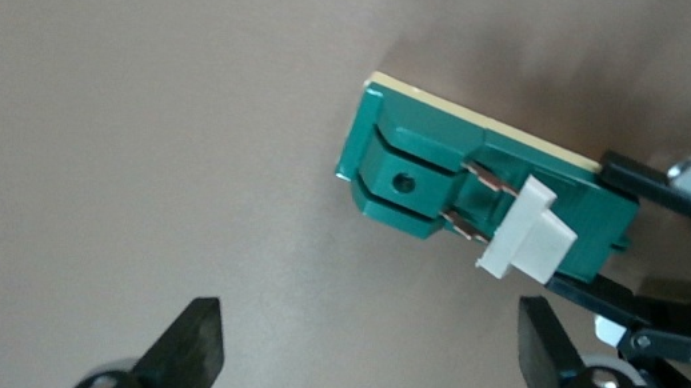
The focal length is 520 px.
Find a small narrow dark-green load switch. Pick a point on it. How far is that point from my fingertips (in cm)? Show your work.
Where the fingertips would meet: at (368, 313), depth ≈ 16.4 cm
Small narrow dark-green load switch: at (430, 164), depth ≈ 18.9 cm
Forward = object depth - fingertip depth = 18.9 - 16.4 = 2.5 cm
Right of the fingertips ≈ 2.1 cm
Down from the fingertips ≈ -4.6 cm
Total distance = √(forward² + right² + down²) = √(2.5² + 2.1² + (-4.6)²) = 5.6 cm
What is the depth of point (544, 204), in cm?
17.8
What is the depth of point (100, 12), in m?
0.235
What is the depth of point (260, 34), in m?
0.227
